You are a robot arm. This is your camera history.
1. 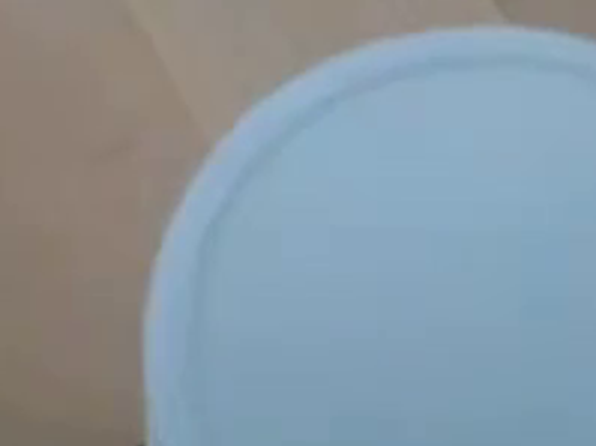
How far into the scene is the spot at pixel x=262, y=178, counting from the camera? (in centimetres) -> 6.4 cm or so.
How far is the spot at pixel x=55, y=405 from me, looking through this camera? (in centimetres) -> 11.4 cm, roughly.
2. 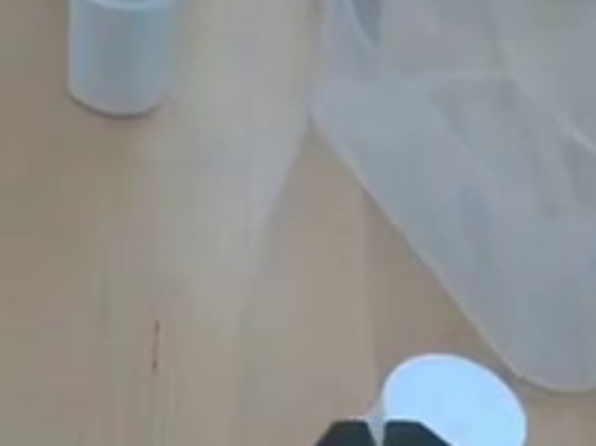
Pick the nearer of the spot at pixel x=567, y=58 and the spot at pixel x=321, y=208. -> the spot at pixel x=321, y=208
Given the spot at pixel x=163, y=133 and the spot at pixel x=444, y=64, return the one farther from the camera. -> The spot at pixel x=444, y=64 is more distant.
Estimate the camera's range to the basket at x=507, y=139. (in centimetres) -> Around 43.8 cm.
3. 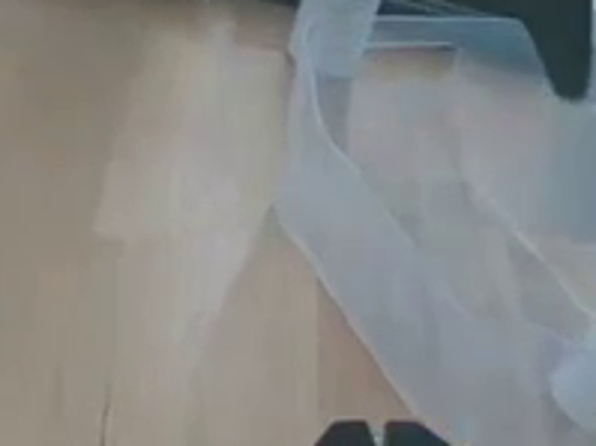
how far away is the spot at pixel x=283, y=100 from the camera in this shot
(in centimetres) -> Somewhere near 50.1 cm.
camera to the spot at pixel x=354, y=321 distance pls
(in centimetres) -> Its depth is about 38.3 cm.
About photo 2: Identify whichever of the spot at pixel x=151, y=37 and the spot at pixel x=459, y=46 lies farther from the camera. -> The spot at pixel x=459, y=46 is the farther one.
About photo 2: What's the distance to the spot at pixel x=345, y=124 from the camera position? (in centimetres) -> Roughly 39.5 cm from the viewpoint.
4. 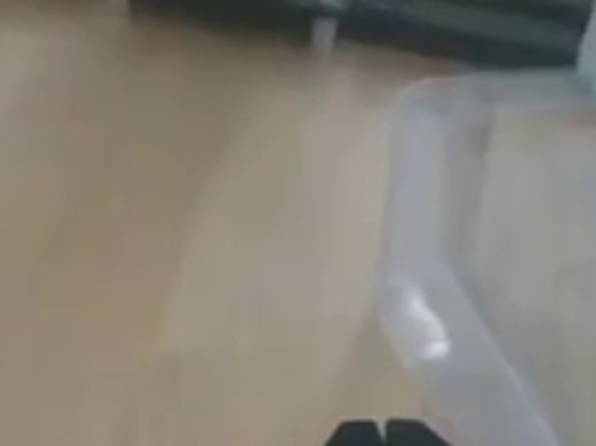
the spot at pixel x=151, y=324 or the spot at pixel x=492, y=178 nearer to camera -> The spot at pixel x=151, y=324.
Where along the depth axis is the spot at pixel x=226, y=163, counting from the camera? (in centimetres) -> Its depth is about 40.9 cm.
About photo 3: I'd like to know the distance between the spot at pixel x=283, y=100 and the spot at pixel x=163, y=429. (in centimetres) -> Straight line: 22.9 cm.
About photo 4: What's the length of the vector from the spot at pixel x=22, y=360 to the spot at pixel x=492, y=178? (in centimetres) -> Around 22.0 cm.
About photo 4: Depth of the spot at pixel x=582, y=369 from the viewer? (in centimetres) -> Roughly 34.3 cm from the viewpoint.
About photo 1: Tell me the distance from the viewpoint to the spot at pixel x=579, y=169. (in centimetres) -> Close to 6.5 cm.
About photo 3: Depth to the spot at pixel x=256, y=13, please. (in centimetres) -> It's 56.8 cm away.
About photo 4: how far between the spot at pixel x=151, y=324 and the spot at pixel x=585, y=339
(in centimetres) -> About 15.7 cm apart.
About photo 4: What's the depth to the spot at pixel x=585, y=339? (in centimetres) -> 35.5 cm, roughly.
